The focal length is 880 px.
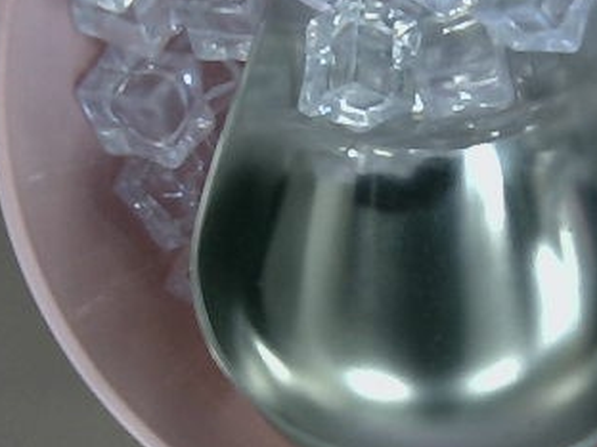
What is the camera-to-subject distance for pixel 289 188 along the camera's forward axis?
145 mm

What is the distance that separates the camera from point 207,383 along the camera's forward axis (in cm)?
20.6

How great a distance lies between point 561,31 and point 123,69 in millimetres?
112

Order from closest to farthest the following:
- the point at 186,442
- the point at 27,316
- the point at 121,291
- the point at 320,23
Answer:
the point at 320,23, the point at 186,442, the point at 121,291, the point at 27,316

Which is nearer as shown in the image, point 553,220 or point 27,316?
point 553,220

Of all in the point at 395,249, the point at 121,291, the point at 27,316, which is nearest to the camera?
the point at 395,249

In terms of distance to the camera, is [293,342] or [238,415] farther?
[238,415]

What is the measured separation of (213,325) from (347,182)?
3.3 centimetres

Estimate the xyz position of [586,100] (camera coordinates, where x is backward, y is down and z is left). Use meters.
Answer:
(-0.145, -0.020, -0.047)

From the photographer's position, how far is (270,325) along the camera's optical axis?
0.140m

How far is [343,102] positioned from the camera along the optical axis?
0.150 metres

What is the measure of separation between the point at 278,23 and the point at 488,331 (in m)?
0.068

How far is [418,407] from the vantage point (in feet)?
0.426

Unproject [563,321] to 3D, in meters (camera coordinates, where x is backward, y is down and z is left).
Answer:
(-0.132, 0.015, -0.040)

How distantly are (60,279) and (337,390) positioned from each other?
87 mm

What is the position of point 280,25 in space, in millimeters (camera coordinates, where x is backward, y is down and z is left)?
(-162, -35, 3)

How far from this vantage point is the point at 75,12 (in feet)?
0.699

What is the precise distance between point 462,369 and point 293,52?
0.064m

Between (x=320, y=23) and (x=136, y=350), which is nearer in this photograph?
(x=320, y=23)

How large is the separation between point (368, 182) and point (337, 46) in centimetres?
2.8

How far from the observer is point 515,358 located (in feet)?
0.425

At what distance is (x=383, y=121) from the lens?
0.480ft

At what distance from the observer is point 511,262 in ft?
0.437
